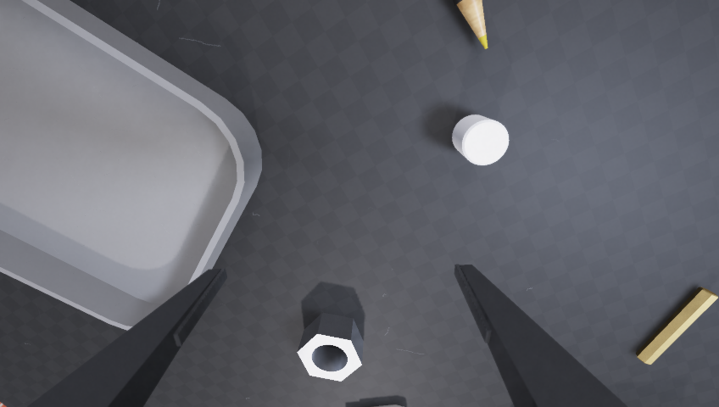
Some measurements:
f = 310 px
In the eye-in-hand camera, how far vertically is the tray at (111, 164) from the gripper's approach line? up: 1.2cm
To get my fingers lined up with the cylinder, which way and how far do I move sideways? right: 6.3cm
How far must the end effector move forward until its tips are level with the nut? 7.6cm
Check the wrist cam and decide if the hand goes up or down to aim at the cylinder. up
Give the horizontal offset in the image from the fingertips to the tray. left: 14.3cm
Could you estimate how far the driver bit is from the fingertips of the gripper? 23.5cm
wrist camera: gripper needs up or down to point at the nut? down
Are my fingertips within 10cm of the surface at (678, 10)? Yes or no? no
